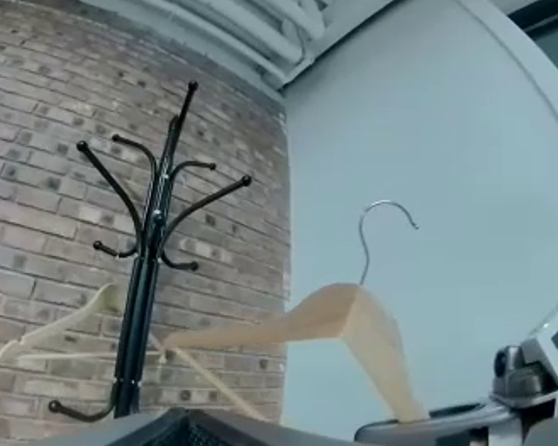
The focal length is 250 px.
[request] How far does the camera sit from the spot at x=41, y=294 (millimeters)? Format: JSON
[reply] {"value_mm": 396}
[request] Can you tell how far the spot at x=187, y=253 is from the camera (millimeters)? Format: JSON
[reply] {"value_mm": 746}
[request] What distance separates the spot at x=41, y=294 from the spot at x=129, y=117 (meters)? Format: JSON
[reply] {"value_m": 0.637}
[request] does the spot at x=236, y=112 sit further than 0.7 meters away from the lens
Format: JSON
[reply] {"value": true}
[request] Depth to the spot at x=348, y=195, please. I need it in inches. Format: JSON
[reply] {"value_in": 41.7}
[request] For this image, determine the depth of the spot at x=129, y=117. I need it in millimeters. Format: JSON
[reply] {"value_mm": 758}
